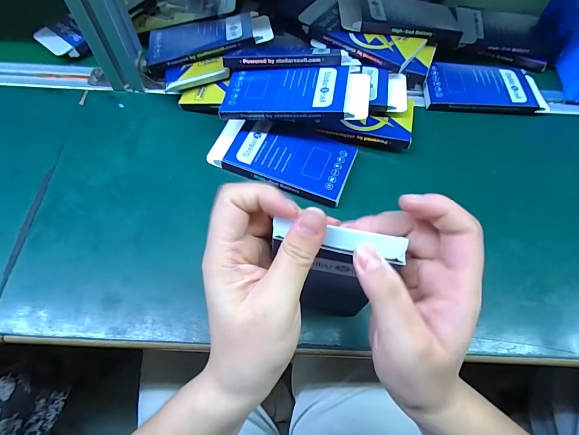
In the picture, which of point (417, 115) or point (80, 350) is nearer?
point (417, 115)

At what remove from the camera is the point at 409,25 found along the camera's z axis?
43.2cm

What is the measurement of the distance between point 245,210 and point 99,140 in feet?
0.97

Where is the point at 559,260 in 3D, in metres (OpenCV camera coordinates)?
(0.279, 0.044, 0.344)

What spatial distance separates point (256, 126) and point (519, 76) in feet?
1.16

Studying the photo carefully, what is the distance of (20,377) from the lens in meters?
0.49

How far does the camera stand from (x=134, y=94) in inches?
16.66

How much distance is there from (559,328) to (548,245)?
8.7 cm

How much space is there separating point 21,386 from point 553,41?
0.92 metres

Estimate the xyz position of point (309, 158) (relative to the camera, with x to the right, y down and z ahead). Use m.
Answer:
(0.022, -0.065, 0.370)

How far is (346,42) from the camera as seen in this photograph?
1.399 feet

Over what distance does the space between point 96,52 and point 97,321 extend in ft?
0.97

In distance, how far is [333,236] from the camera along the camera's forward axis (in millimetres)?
190

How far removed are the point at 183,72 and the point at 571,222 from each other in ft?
1.55

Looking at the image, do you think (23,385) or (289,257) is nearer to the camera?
(289,257)

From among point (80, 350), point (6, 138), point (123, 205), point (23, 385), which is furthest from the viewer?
point (80, 350)

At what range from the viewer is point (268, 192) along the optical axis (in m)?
0.18

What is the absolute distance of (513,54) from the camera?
0.46m

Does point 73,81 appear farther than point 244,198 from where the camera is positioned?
Yes

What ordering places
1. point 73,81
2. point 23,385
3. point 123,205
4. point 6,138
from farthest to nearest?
point 23,385, point 73,81, point 6,138, point 123,205

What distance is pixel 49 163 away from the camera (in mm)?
372

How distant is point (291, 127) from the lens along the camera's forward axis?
39.0 cm

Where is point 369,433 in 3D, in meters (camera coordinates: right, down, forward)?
(0.094, 0.251, 0.389)
